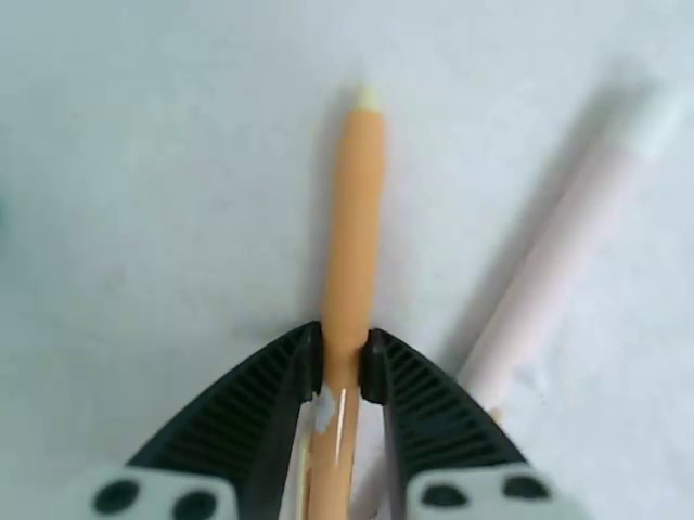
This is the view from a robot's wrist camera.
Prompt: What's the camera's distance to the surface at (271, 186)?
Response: 11.1 centimeters.

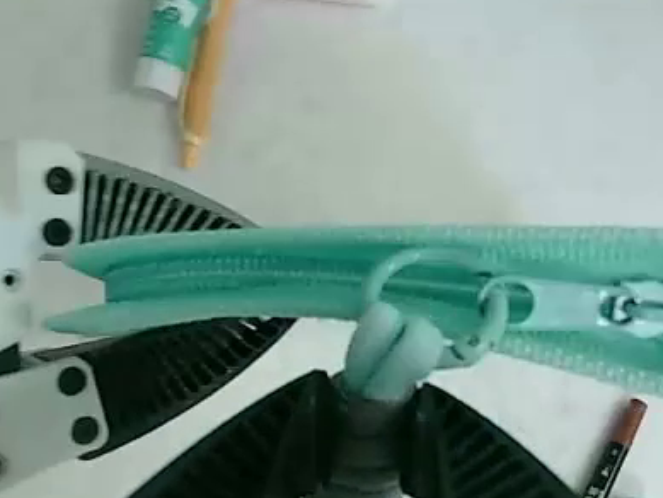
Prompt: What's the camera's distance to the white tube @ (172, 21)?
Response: 33.0 centimeters.

